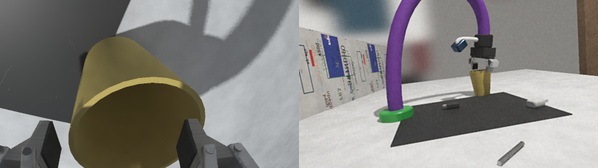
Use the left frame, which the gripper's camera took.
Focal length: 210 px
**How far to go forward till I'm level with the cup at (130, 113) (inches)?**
2.0

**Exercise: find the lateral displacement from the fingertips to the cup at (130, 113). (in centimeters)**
right by 1.0

